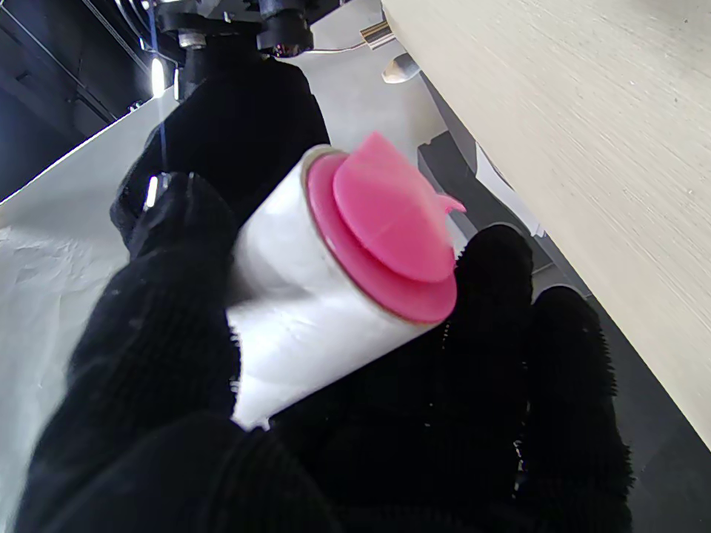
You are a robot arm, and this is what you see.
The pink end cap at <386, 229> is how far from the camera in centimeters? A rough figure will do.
9
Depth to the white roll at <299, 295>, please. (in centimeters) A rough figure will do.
9
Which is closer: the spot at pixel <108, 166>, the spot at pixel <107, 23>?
spot at pixel <108, 166>
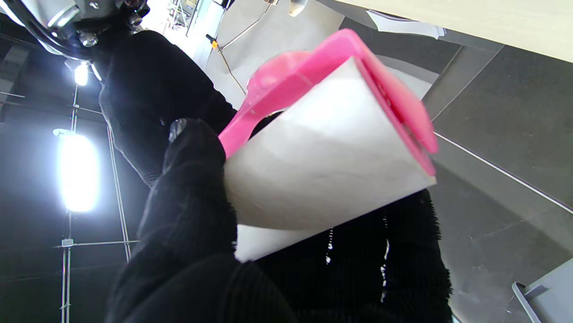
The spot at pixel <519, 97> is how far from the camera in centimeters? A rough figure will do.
38
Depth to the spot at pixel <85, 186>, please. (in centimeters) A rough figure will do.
276
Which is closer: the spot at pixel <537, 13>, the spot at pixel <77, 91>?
spot at pixel <537, 13>
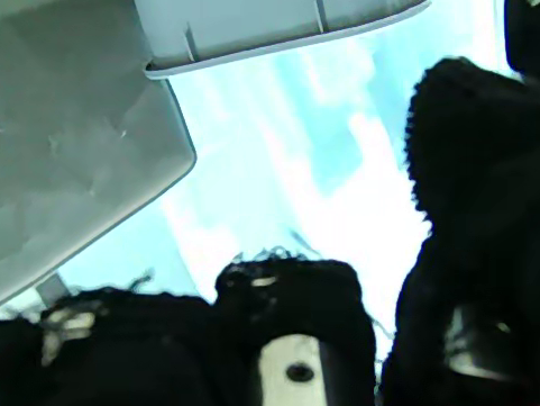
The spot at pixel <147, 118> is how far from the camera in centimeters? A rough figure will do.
53
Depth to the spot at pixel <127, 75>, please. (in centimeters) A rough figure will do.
52
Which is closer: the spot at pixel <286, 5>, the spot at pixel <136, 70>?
spot at pixel <286, 5>
